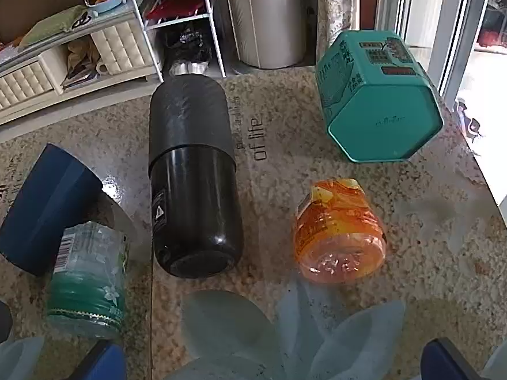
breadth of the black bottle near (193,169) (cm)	6.6
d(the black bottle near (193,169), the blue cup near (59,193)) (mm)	141
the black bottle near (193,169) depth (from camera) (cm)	24.9
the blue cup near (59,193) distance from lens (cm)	27.8
